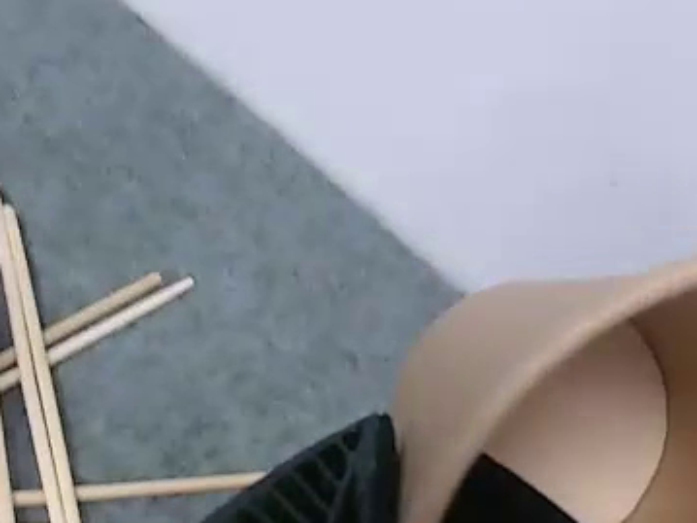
Input: Point (373, 98) from point (317, 284), distance in cm? No need to be exact. Reply in plain English.
Output: The actual distance between point (373, 98) and point (317, 284) is close to 11 centimeters.
Input: How far back from the lens is point (282, 197) in cm? No need to be exact. Reply in plain English.
Output: The camera is separated from point (282, 197) by 54 centimeters.
Input: Let me know the depth of point (22, 323). Measure in cm. No need to be exact. Reply in plain English.
Output: From where the picture was taken, point (22, 323) is about 42 centimeters away.
Input: In this picture, how far from the camera is point (338, 263) in cm? No need to be exact. Reply in plain English.
Output: Point (338, 263) appears at a camera distance of 53 centimeters.
